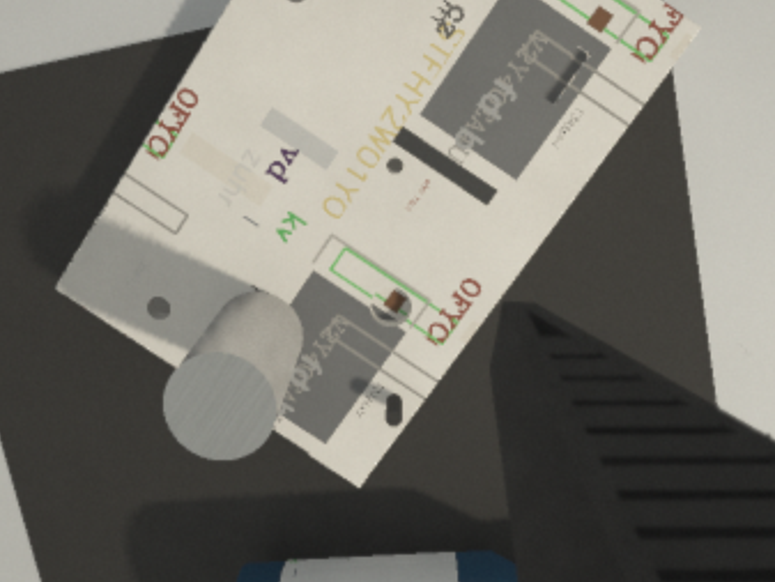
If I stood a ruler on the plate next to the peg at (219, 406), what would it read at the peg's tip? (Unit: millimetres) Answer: 59 mm
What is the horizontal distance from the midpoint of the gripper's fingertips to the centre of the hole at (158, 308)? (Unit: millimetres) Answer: 77 mm
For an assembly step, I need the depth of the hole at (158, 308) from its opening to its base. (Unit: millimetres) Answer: 9 mm
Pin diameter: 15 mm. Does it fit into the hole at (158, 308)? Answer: No
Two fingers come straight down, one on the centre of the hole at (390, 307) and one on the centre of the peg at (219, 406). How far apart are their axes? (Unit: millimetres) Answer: 45 mm
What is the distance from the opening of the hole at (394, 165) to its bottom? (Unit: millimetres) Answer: 8 mm
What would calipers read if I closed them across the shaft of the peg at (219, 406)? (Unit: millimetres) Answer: 30 mm
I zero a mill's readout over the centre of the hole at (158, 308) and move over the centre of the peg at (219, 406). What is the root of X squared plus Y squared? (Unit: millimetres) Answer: 34 mm
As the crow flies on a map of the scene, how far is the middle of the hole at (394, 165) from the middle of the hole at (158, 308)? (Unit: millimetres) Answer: 92 mm
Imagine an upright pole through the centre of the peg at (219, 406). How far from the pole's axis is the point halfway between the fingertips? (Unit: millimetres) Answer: 63 mm
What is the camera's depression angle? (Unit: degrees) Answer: 75 degrees
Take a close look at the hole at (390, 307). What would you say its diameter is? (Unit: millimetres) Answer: 14 mm
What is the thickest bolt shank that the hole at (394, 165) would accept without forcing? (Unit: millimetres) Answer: 5 mm
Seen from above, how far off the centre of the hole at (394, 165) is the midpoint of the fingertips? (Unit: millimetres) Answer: 18 mm
